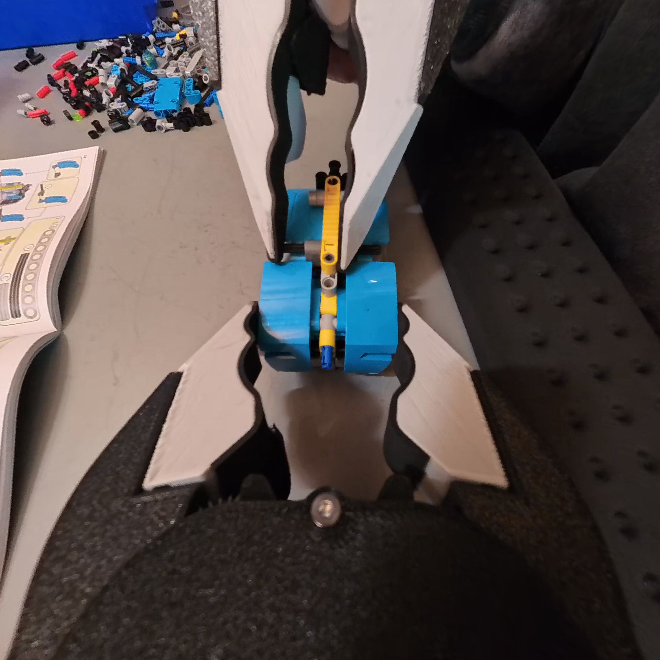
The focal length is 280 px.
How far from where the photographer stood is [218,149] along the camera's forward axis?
9.97 inches

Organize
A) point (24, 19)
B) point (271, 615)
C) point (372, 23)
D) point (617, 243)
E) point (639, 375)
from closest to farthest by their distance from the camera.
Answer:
1. point (271, 615)
2. point (372, 23)
3. point (639, 375)
4. point (617, 243)
5. point (24, 19)

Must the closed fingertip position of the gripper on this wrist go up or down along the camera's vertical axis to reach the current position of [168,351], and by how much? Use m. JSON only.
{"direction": "down", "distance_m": 0.028}

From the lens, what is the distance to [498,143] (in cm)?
22.0

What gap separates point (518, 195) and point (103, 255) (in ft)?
1.005

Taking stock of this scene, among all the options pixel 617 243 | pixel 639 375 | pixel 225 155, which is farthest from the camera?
pixel 225 155

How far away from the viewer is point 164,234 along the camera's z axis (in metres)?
0.214

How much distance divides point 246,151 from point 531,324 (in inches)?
6.66

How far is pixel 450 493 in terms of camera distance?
0.203 feet

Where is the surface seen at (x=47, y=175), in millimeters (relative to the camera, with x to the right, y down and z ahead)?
(-243, -133, 238)

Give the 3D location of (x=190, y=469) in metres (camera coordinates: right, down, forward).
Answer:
(-0.031, 0.031, 0.062)

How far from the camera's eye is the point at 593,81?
181 mm

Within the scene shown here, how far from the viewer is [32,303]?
17.5cm

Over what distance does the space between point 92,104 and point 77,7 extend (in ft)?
0.481

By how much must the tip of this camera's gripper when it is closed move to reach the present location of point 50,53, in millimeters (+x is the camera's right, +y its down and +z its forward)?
(-328, -310, 173)

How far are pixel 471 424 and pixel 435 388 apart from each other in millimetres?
13

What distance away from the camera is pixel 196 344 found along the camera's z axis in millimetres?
177

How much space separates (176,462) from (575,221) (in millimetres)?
257

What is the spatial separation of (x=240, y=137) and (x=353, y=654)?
0.458 feet

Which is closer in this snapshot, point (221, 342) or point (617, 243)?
point (221, 342)

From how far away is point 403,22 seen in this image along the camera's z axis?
0.086 metres

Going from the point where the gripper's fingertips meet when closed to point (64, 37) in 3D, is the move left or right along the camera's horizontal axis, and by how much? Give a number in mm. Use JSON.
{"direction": "left", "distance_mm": 316}

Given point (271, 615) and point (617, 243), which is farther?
point (617, 243)

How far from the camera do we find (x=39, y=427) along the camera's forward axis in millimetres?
157

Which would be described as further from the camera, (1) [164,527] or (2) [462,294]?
(2) [462,294]

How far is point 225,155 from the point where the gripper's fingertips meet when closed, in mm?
198

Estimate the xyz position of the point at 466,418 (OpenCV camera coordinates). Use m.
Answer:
(0.036, 0.024, 0.074)
